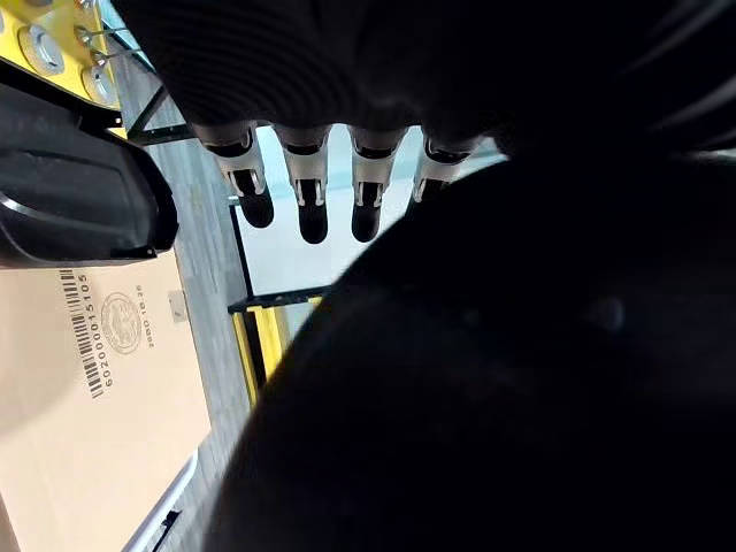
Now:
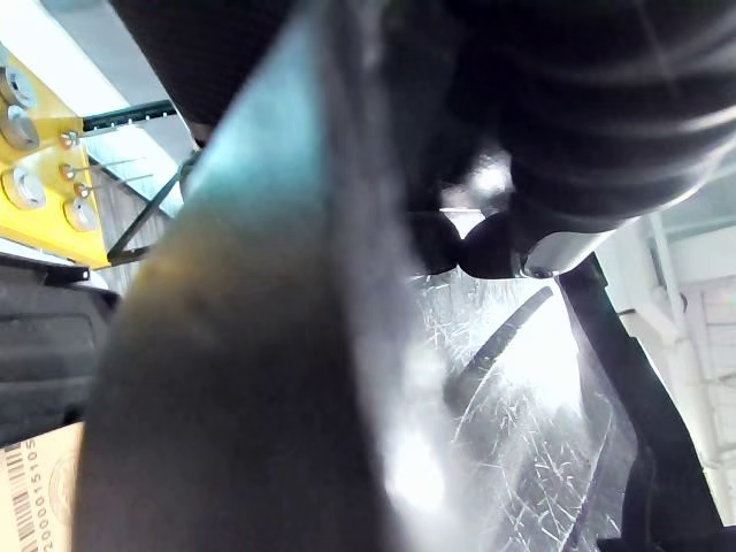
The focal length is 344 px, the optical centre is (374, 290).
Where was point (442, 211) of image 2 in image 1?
moved
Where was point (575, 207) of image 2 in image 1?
moved
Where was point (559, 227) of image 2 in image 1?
moved
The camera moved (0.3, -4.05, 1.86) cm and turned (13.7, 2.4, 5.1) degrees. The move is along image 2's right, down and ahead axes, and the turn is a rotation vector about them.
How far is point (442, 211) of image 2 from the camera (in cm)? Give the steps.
Match in image 1: it moved, so can't triangulate
Depth ≈ 9.2 cm
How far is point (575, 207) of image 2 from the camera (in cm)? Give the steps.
Match in image 1: it moved, so can't triangulate
Depth ≈ 7.9 cm
